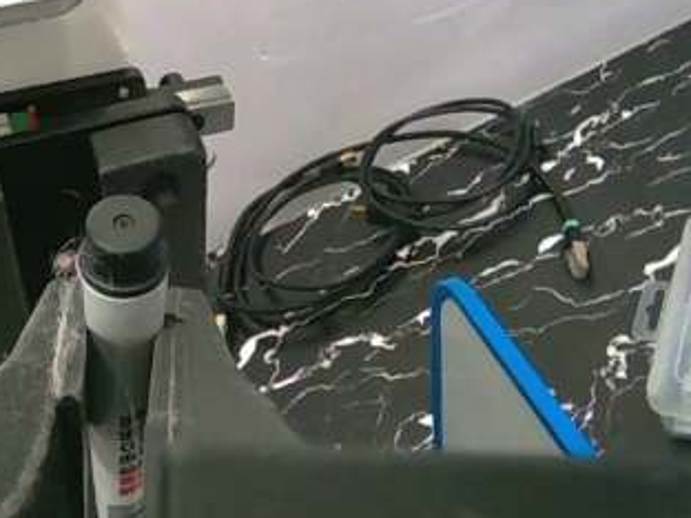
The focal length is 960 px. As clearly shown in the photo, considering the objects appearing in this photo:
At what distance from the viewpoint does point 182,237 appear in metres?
0.20

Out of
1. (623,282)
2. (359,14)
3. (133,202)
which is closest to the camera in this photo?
(133,202)

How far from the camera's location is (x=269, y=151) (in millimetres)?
828

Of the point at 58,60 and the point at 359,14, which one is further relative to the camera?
the point at 359,14

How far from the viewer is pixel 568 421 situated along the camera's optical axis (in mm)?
258

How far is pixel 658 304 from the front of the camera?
63.8cm

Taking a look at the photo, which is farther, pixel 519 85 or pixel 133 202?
pixel 519 85

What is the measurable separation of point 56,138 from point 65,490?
4.96 inches

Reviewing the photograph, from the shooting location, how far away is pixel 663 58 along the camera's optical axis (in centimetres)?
78.0

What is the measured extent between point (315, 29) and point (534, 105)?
0.19m

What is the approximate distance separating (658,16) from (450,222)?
25.2 cm

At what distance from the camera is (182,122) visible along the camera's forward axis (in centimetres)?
19.3

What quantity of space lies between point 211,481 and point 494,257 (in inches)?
27.01

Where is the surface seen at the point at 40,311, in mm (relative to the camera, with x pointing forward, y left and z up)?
(126, 41, -7)

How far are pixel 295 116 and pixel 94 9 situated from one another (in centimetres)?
63.7

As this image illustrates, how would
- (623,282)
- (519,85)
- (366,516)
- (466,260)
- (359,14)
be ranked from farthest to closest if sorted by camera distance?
(519,85)
(359,14)
(466,260)
(623,282)
(366,516)

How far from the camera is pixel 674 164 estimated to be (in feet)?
2.32

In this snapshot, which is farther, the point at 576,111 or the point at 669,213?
the point at 576,111

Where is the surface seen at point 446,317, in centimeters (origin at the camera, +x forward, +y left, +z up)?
(31.3, -3.0, -1.8)

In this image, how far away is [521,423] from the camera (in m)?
0.28

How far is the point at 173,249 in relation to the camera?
7.79 inches

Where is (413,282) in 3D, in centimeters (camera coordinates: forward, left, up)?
(72.3, -4.6, -1.6)

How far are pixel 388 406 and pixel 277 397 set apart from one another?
0.09 metres
